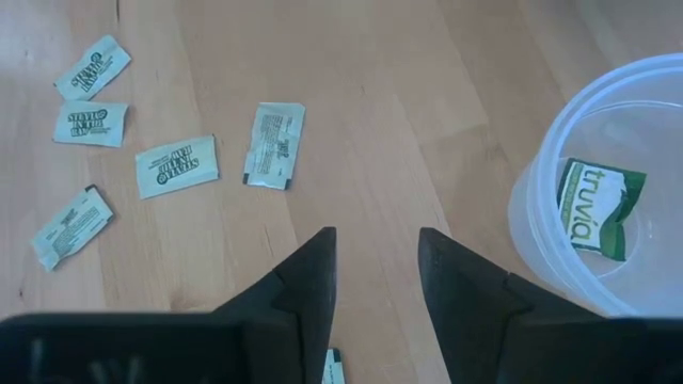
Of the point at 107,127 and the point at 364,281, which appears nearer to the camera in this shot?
the point at 364,281

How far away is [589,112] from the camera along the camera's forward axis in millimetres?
140

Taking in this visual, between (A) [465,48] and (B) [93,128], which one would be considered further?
(B) [93,128]

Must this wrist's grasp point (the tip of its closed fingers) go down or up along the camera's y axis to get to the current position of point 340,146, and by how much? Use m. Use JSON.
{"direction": "up", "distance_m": 0.048}

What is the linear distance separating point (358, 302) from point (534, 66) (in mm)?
189

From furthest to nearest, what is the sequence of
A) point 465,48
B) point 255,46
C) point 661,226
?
point 255,46 → point 465,48 → point 661,226

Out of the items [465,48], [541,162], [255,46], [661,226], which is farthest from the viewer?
[255,46]

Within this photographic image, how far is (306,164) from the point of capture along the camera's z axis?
23.5cm

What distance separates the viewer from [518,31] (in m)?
0.23

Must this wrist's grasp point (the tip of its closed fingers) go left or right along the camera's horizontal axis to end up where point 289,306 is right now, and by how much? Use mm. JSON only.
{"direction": "left", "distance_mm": 19}

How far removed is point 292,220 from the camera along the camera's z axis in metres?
0.23

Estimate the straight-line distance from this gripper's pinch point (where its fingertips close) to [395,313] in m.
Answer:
0.11

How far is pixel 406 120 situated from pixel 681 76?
13.1 cm

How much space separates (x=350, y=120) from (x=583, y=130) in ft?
0.47

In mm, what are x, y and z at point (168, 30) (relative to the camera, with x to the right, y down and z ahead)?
(-138, -129, 276)

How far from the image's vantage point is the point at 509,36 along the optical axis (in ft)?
0.76

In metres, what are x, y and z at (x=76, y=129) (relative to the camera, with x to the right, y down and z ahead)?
(-0.206, -0.048, 0.269)

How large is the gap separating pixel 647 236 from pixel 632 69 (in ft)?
0.37

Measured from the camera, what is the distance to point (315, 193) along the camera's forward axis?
229 mm

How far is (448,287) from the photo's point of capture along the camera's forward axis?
3.23 inches

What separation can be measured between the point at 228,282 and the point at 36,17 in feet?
0.97

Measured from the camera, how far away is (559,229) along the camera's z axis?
12.1 cm

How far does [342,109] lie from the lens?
0.784ft

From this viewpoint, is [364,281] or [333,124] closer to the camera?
[364,281]

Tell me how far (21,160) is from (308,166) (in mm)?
234

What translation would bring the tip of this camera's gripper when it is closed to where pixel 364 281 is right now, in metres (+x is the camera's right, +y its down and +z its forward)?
(0.005, 0.037, 0.104)

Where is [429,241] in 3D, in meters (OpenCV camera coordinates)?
(0.025, 0.014, 0.097)
